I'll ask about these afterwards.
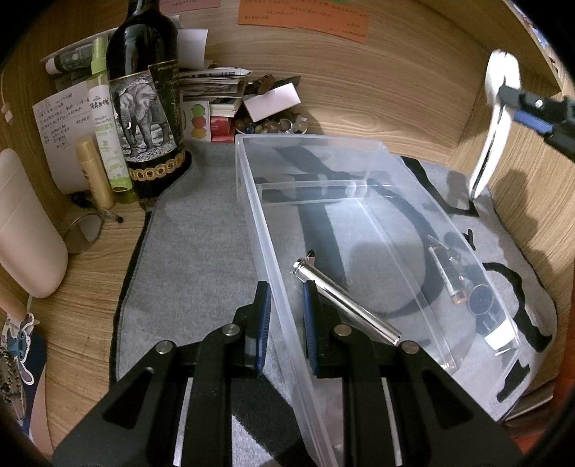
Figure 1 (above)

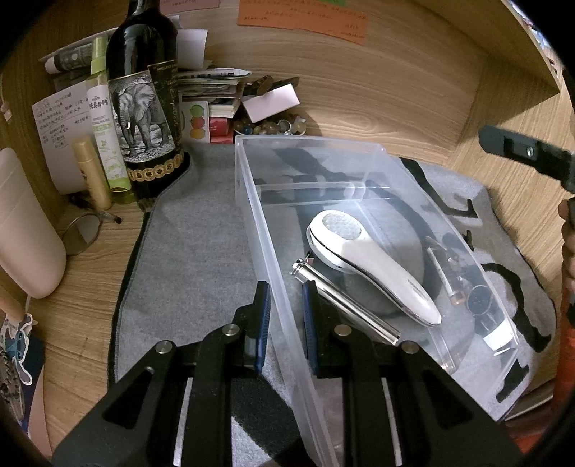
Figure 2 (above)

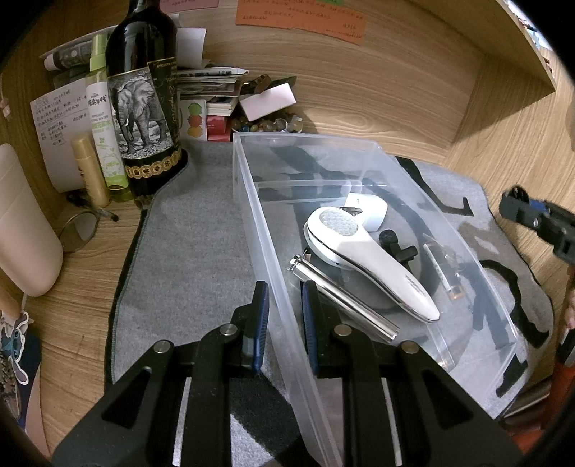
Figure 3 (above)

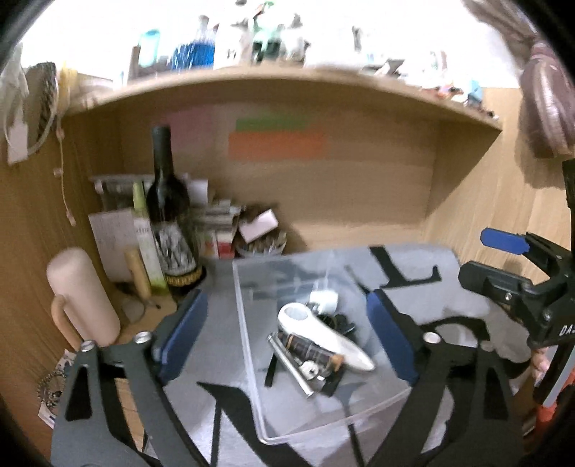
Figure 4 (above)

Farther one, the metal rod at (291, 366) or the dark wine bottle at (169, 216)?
the dark wine bottle
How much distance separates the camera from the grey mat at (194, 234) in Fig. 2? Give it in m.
0.198m
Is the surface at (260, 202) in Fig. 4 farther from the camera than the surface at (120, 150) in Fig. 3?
yes
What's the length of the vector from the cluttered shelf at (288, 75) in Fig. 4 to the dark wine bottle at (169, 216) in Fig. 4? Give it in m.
0.239m
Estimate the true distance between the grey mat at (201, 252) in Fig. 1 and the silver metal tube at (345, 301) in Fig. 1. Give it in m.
0.129m
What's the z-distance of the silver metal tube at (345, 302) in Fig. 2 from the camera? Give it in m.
0.156m
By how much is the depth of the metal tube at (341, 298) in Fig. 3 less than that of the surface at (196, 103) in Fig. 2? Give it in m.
0.054m
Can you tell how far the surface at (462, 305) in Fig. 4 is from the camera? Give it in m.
0.313m
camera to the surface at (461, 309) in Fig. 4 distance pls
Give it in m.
0.304m
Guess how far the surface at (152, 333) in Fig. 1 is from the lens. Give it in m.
0.132m
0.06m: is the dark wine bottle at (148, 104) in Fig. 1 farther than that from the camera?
yes
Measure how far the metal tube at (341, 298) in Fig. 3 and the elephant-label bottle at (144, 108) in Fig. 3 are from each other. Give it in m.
0.227m
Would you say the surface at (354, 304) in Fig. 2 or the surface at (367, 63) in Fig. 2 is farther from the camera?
the surface at (367, 63) in Fig. 2
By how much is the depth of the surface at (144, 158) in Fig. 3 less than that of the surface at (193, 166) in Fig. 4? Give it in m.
0.266m
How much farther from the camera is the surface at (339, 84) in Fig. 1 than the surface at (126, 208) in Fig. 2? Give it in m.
0.089m
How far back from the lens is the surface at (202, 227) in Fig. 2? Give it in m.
0.204m
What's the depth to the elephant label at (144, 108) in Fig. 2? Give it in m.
0.136m
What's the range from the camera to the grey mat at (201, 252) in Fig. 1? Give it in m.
0.187m
